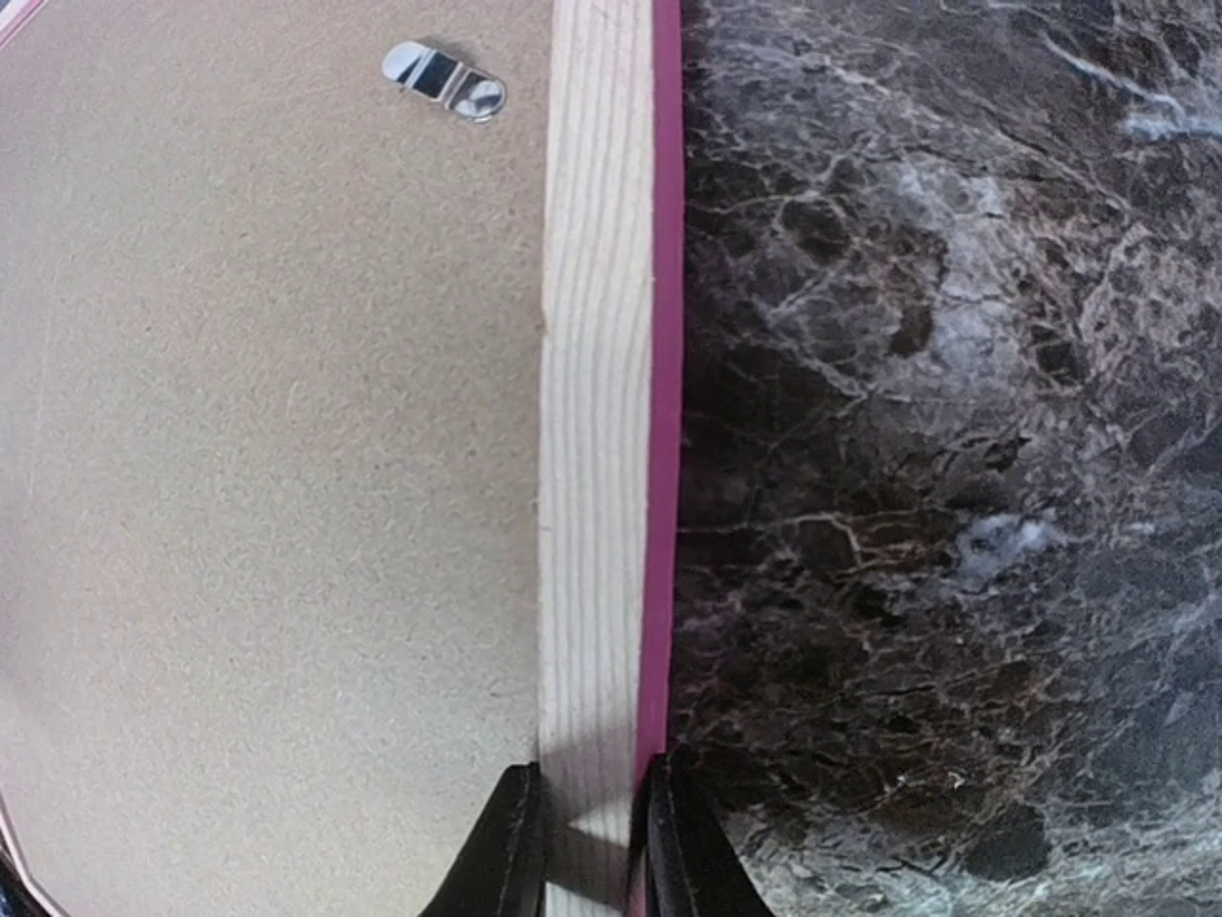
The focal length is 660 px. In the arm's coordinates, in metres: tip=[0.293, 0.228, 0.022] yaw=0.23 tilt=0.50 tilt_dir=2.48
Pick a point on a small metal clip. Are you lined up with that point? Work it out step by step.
Small metal clip: pixel (422, 67)
Where the gripper would land: (596, 791)
Error right in the image ≈ -0.030 m
Error up in the image ≈ 0.118 m
Image right, in the arm's axes = (cos(yaw), sin(yaw)) = (cos(0.23), sin(0.23)) = (0.974, 0.228)
Image up, in the arm's axes = (-sin(yaw), cos(yaw)) = (-0.228, 0.974)
Move = error right * image right + error up * image up = -0.030 * (0.974, 0.228) + 0.118 * (-0.228, 0.974) = (-0.056, 0.108) m
Goal = tip + move = (0.293, 0.228) + (-0.056, 0.108) = (0.237, 0.336) m
Length of the move = sqrt((-0.056)^2 + 0.108^2) = 0.122 m
Lined up (within 0.02 m)? 0.122 >= 0.02, so no
